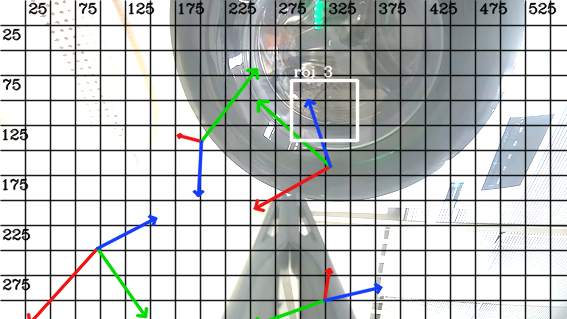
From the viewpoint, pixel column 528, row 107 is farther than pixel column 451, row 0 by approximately six centimetres.
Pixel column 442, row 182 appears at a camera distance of forty-five centimetres.
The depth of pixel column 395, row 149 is forty-one centimetres.
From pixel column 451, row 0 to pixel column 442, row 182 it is twenty-nine centimetres.
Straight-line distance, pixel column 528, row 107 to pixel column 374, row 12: twenty-eight centimetres.
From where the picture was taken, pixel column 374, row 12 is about thirty-six centimetres away.
